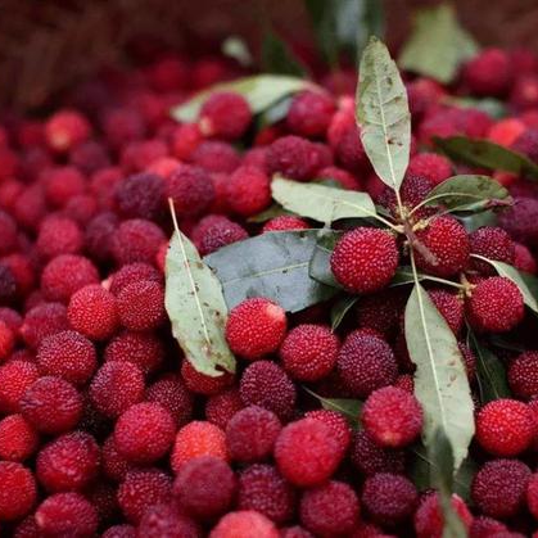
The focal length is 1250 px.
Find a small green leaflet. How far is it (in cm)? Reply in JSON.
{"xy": [438, 375], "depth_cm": 40.8}
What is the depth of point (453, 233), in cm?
42.2
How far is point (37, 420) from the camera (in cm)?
41.1
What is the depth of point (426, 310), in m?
0.42
